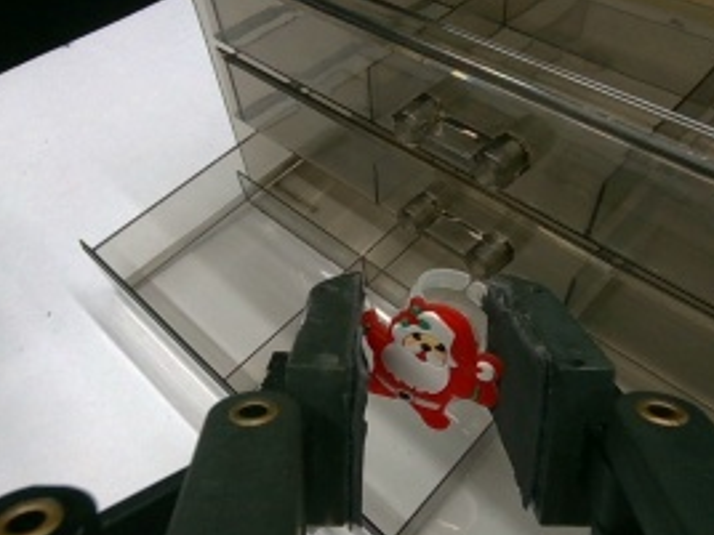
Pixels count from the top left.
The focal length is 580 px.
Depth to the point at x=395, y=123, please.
The point at x=395, y=123 sits about 15 cm away.
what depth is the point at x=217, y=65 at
Close to 22 cm.
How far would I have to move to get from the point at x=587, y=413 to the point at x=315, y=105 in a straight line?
Approximately 14 cm.
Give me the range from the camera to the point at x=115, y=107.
The point at x=115, y=107 sits about 31 cm away.
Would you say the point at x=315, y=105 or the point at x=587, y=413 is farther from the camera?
the point at x=315, y=105
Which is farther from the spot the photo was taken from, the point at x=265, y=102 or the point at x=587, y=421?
The point at x=265, y=102, by depth.
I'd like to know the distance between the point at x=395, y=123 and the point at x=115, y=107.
That's roughly 22 cm.
